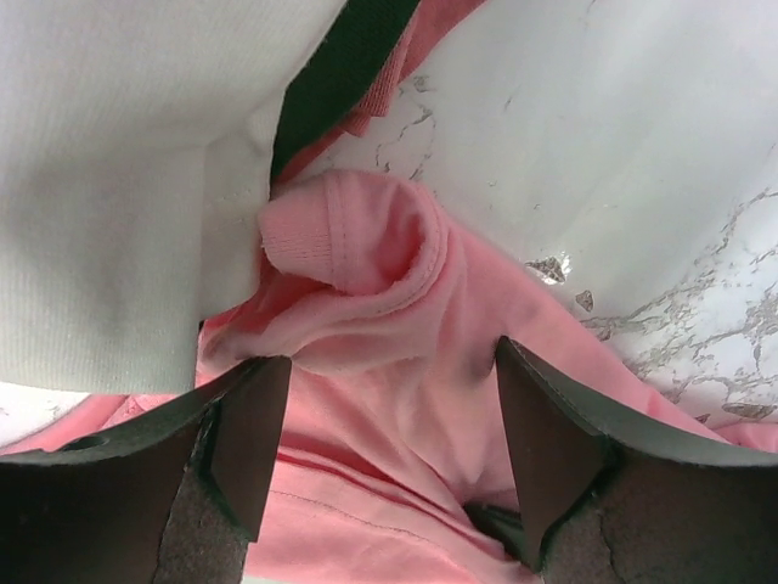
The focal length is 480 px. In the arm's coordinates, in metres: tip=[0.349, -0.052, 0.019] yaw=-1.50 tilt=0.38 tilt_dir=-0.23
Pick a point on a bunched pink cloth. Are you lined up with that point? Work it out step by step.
Bunched pink cloth: at (401, 318)
Spot straight below the gripper: (390, 353)
Error right in the picture ≈ 0.002 m
Error up in the picture ≈ 0.019 m
Picture right, in the arm's axes = (cos(yaw), sin(yaw)) = (cos(-1.50), sin(-1.50)) = (0.071, -0.997)
Picture up, in the arm's axes = (-sin(yaw), cos(yaw)) = (0.997, 0.071)
Move = error right * picture right + error up * picture up = 0.002 * (0.071, -0.997) + 0.019 * (0.997, 0.071) = (0.019, -0.001) m
New position = tip + move = (0.349, -0.052) + (0.019, -0.001) = (0.368, -0.053) m
Length of the move = sqrt(0.019^2 + (-0.001)^2) = 0.019 m
Lined up (within 0.02 m)? 0.019 < 0.02, so yes
